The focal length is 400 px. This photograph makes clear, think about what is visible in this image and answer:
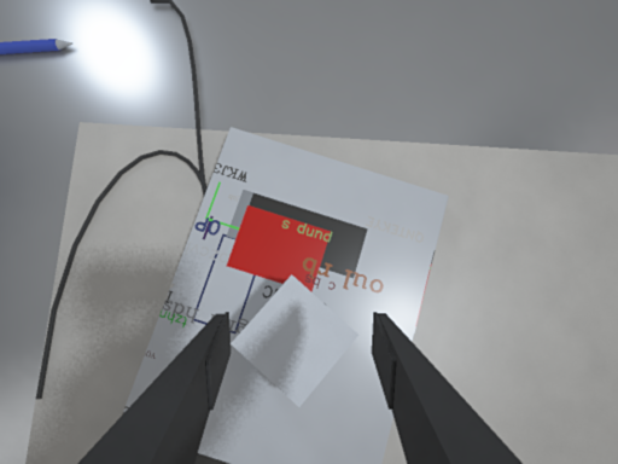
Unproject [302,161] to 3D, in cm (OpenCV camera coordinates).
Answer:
(-0.5, -5.0, 28.3)

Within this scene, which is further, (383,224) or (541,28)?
(541,28)

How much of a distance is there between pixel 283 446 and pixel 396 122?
0.245 metres

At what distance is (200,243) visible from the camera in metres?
0.268

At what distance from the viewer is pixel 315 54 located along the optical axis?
319mm

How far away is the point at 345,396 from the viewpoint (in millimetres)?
255

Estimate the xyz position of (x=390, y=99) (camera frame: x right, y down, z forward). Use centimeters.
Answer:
(6.5, -10.5, 31.5)

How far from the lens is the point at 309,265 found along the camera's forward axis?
0.269 meters

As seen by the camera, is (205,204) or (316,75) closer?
(205,204)

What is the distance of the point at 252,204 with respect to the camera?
0.902 feet

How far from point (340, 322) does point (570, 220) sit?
21.0cm

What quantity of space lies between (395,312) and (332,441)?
0.299ft

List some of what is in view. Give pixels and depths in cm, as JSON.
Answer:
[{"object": "block", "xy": [295, 340], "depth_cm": 21.3}, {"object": "pen", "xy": [33, 46], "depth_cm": 30.0}, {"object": "book", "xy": [336, 255], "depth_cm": 27.1}]

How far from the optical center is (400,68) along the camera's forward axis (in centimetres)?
32.1

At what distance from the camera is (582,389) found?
28.0cm

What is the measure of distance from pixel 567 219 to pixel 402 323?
15.7 cm

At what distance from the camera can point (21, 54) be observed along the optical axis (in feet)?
1.004

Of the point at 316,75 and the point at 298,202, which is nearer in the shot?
the point at 298,202
